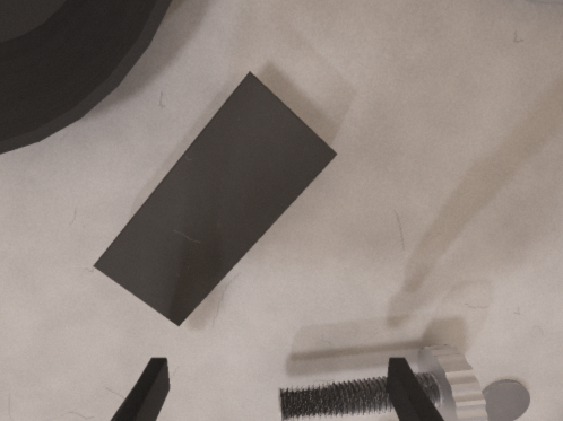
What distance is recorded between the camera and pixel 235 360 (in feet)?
0.402

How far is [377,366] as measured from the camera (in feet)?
0.407

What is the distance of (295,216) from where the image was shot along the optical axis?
0.108m

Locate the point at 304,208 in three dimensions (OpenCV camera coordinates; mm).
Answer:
(8, -1, 107)

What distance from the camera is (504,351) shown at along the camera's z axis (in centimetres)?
12.3

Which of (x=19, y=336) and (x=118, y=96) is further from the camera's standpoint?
(x=19, y=336)

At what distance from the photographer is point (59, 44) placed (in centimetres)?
8.4

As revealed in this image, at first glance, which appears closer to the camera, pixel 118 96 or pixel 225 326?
pixel 118 96

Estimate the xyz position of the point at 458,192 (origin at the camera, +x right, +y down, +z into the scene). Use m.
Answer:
(0.064, -0.007, 0.106)

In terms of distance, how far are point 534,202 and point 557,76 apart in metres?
0.043

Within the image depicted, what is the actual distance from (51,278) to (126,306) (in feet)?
0.096

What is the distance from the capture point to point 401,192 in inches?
4.17

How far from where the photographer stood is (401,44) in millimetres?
94

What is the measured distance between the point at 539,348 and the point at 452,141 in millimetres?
98

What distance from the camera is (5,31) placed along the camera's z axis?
8.8cm

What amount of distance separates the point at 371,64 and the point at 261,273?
0.083 meters
